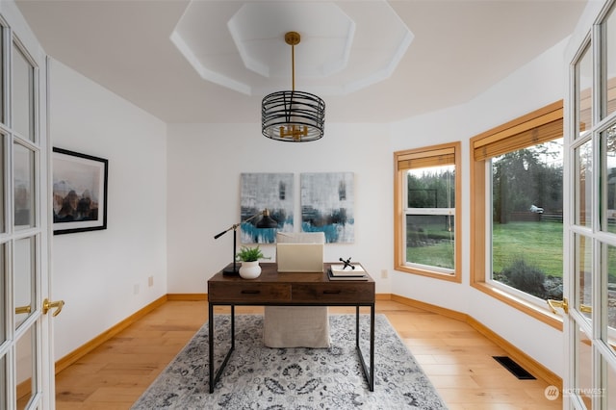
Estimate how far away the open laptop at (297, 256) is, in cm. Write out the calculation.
Opposite edges: (276, 257), (323, 258)
True span ≈ 36.3 cm
Apparent span = √((323 - 276)² + (258 - 257)²) = 47 px
Focal length ≈ 270 px
Depth = focal length × true span / apparent span = 270 × 36.3 / 47 = 208.5 cm
